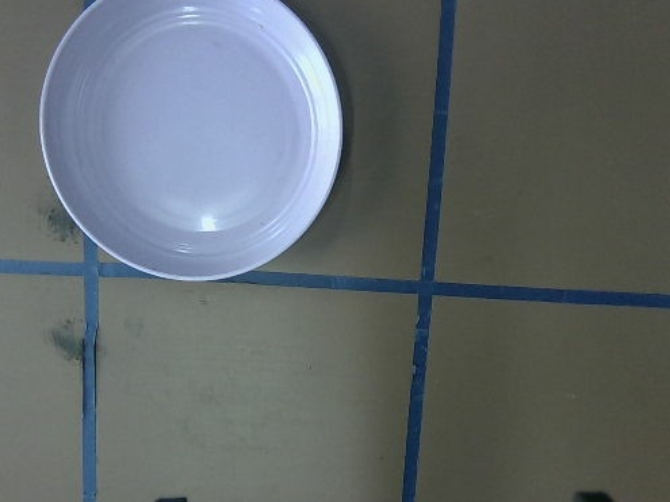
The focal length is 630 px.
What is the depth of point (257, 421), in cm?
46.3
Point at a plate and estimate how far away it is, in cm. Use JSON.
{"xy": [192, 110], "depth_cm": 42.9}
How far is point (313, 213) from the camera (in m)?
0.417
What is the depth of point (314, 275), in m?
0.446
